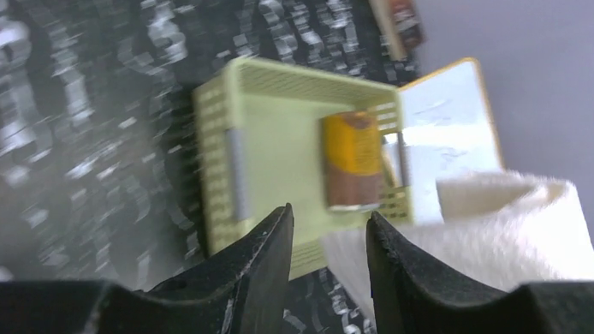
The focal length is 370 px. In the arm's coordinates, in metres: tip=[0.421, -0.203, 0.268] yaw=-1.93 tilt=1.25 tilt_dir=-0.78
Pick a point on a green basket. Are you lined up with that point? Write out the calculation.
Green basket: at (262, 104)
Going straight down, the gripper lands at: (101, 220)
Gap right in the picture ≈ 0.161 m
Gap up in the picture ≈ 0.144 m
Picture right, in the arm's axes = (cos(yaw), sin(yaw)) = (cos(-1.93), sin(-1.93)) = (-0.352, -0.936)
Picture up, in the arm's axes = (-sin(yaw), cos(yaw)) = (0.936, -0.352)
Move = gap right × picture right + gap up × picture up = 0.161 × (-0.352, -0.936) + 0.144 × (0.936, -0.352) = (0.078, -0.201) m
Goal = tip + move = (0.421, -0.203) + (0.078, -0.201) = (0.499, -0.404) m
Distance to move = √(0.078² + (-0.201)²) = 0.216 m
Lined up (within 0.02 m)? 0.216 ≥ 0.02, so no
